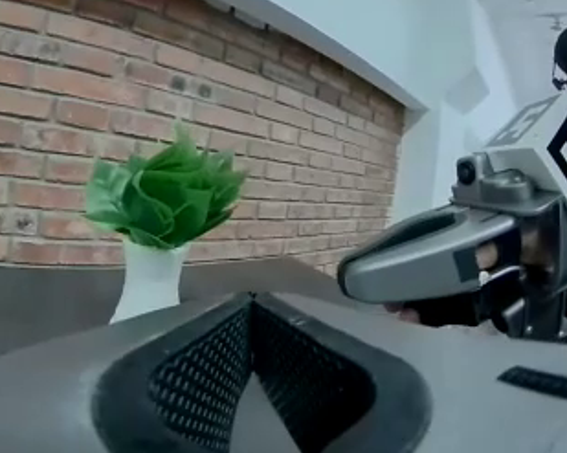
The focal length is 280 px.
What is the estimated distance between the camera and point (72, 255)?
51.6cm

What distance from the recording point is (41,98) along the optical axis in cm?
38.5

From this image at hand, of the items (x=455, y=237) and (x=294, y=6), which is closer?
(x=455, y=237)

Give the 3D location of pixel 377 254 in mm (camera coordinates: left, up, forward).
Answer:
(-57, -18, 170)

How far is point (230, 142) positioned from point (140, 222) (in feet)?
1.797

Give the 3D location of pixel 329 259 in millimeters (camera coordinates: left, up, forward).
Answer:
(-183, -134, 1127)

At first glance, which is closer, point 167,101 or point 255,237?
point 167,101

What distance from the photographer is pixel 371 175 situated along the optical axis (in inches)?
47.31

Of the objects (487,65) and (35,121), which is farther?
(487,65)

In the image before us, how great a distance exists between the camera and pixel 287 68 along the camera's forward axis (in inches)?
29.94

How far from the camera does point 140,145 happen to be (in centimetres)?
55.1

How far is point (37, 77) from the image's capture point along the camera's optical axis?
1.202 ft

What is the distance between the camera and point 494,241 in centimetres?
14.2

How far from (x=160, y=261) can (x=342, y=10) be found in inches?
33.82

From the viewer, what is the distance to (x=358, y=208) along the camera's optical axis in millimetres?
1183

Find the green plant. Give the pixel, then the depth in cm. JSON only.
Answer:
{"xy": [166, 191], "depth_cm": 19.3}

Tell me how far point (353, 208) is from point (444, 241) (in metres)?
1.030

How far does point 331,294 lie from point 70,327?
0.559 meters
